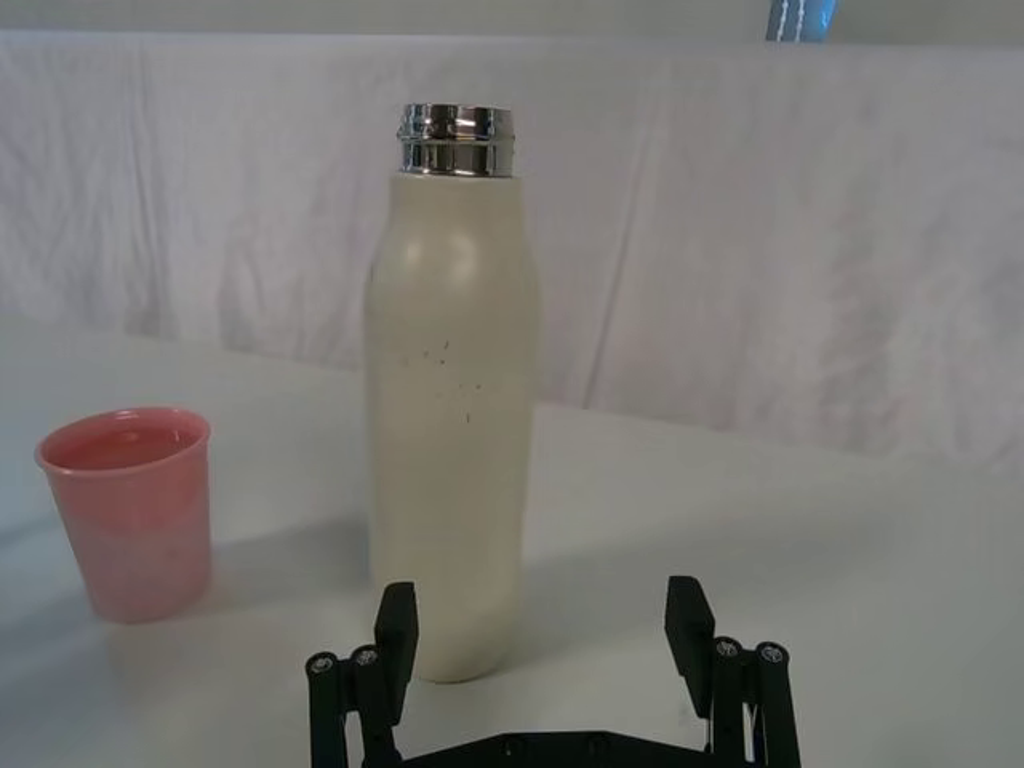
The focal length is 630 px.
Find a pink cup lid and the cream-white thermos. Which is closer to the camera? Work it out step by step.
Pink cup lid: at (130, 508), depth ≈ 26.1 cm
Cream-white thermos: at (450, 408), depth ≈ 22.0 cm
Comparison: 22.0 < 26.1
Closer to the camera: cream-white thermos
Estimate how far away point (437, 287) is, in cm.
20.7
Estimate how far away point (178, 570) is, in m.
0.289
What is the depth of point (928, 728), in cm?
25.5
